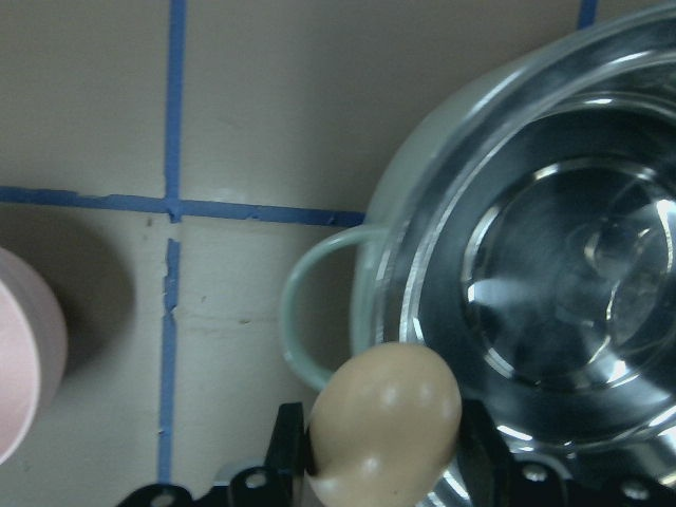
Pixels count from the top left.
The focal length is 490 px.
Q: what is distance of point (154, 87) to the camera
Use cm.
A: Approximately 29.9 cm.
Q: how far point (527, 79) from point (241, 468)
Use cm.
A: Just about 15.4 cm.
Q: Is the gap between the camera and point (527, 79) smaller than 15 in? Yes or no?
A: Yes.
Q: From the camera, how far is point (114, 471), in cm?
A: The camera is 33.9 cm from point (114, 471).
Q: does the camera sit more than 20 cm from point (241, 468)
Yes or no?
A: No.
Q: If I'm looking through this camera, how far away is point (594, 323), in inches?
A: It's about 11.3 in away.
